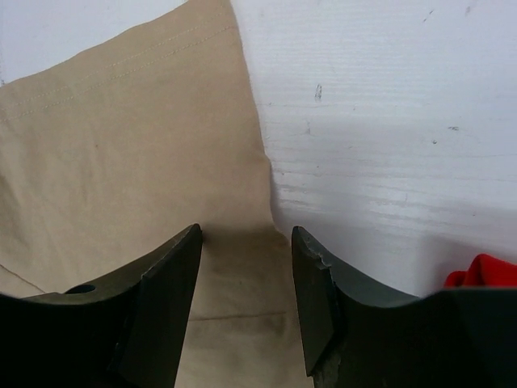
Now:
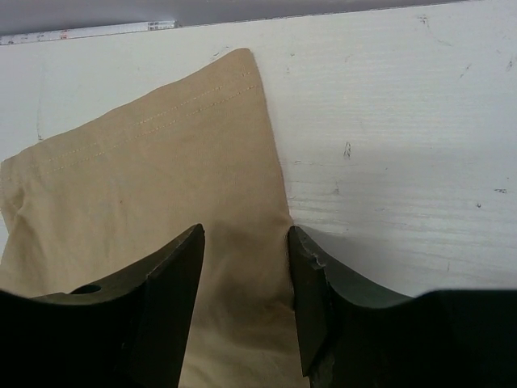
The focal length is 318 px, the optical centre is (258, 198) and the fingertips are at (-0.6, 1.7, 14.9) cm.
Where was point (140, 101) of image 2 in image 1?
[112, 42]
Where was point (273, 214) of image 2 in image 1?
[250, 153]
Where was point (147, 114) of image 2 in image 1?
[120, 55]
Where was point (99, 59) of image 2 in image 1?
out of view
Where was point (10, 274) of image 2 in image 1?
out of view
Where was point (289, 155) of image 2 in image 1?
[264, 96]
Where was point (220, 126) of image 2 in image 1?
[197, 68]
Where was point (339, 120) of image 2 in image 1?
[311, 62]
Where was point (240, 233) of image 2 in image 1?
[218, 172]
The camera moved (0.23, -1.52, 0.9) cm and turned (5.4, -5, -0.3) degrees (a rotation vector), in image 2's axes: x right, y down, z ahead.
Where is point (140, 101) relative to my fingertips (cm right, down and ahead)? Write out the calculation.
Same point in image 1: (112, 42)
Lens distortion: small, but the point shifts too little to triangulate reliably
Estimated depth ~ 18.1 cm
Right of the camera = (x - centre x) * depth / focal length = (140 - 258) * 18.1 / 318 = -6.7 cm
Down from the camera = (y - centre y) * depth / focal length = (101 - 198) * 18.1 / 318 = -5.5 cm
Offset = (right, down, depth) - fingertips = (-6.7, -5.5, 18.1) - (-0.6, 1.7, 14.9) = (-6.1, -7.2, 3.2) cm
If I closed now, would that point be between the fingertips? no
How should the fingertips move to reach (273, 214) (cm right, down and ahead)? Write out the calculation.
Same point in image 1: (250, 153)
Lens distortion: small
Without the rotation = (250, 153) rotated by (-5.4, 5, 0.3) degrees = (278, 183)
Shift in y = 183 - 214 = -31 px
Pixels from centre = 183 - 198 = -15 px
Depth = (focal length * move down - pixels from centre * move ahead) / shift = (318 * (-1.52) - (-15) * 0.9) / (-31) = (-483.36 - (-13.5)) / (-31) = -469.86 / (-31) = 15.2 cm
Right of the camera = (x - centre x) * depth / focal length = (273 - 258) * 15.2 / 318 = 0.7 cm
Down from the camera = (y - centre y) * depth / focal length = (214 - 198) * 15.2 / 318 = 0.8 cm
Offset = (right, down, depth) - fingertips = (0.7, 0.8, 15.2) - (-0.6, 1.7, 14.9) = (1.3, -0.9, 0.3) cm
If I closed now, would that point be between the fingertips? maybe
